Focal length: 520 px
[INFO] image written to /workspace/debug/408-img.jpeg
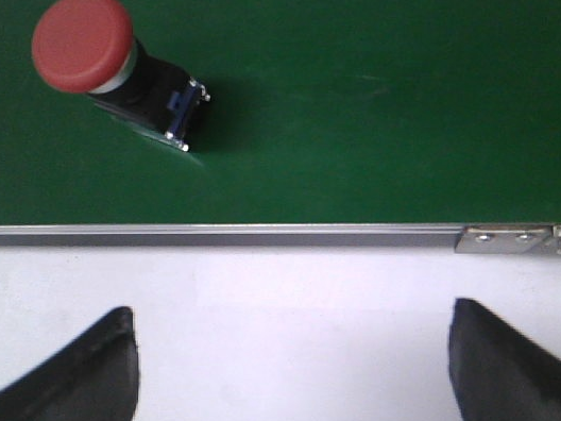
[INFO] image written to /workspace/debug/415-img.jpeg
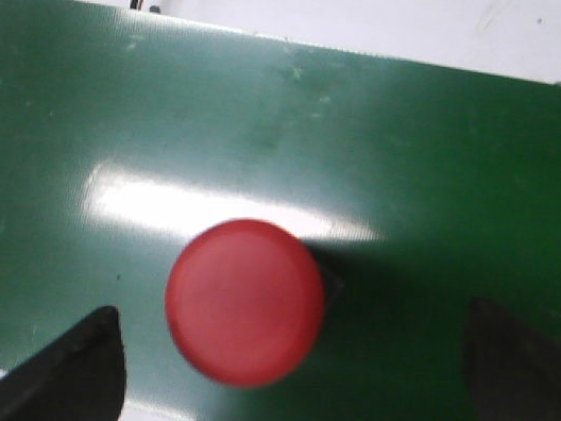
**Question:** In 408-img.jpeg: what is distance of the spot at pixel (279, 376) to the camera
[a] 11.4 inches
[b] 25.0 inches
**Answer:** a

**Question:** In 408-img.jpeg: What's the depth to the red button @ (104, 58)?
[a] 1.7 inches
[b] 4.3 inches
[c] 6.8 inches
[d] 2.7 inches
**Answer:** c

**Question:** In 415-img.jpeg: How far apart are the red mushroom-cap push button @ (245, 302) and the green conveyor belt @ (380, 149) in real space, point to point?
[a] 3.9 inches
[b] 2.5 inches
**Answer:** a

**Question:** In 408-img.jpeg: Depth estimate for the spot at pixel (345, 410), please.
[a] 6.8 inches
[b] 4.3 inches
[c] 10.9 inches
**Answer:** c

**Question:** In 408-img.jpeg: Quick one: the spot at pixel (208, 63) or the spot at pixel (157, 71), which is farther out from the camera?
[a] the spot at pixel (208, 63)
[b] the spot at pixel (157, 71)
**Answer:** a

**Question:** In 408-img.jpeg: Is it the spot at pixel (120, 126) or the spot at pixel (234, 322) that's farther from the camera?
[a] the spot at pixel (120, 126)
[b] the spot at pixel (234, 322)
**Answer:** b

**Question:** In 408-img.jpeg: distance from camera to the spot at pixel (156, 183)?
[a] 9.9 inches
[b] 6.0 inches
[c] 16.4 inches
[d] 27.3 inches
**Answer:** a

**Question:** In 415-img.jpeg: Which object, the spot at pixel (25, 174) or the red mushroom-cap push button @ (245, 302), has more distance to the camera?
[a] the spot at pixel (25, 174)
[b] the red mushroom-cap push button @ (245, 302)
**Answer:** a

